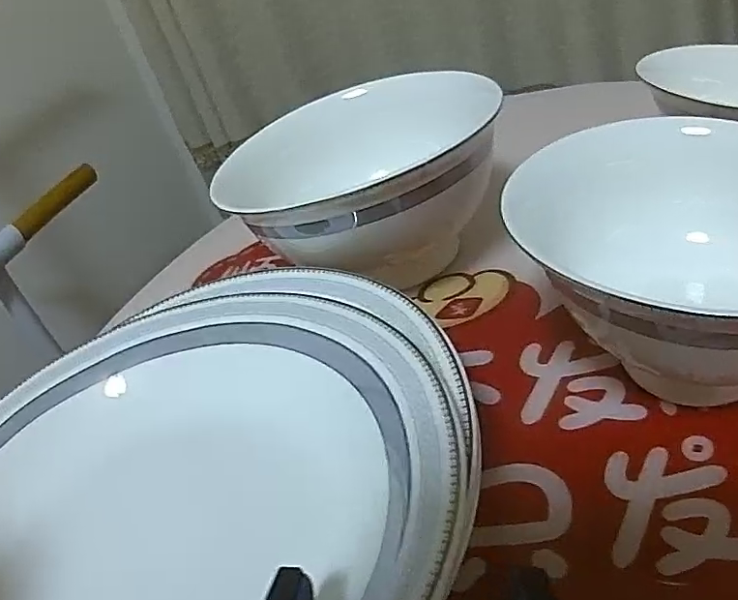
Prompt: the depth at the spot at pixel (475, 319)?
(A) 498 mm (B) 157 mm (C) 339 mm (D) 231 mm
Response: D

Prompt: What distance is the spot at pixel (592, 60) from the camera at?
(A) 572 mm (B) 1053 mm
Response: B

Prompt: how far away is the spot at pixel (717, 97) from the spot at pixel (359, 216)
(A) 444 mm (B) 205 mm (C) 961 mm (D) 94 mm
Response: B

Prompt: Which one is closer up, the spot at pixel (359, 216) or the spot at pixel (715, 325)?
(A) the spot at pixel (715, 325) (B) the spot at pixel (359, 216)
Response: A

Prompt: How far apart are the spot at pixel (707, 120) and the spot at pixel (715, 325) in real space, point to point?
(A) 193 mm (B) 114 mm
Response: B

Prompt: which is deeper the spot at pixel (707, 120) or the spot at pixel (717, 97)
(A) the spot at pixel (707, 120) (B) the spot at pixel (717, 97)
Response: B

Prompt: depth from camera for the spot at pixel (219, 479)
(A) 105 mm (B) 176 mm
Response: B

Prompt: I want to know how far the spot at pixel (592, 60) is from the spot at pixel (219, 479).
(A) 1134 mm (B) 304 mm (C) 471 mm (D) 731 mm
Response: A

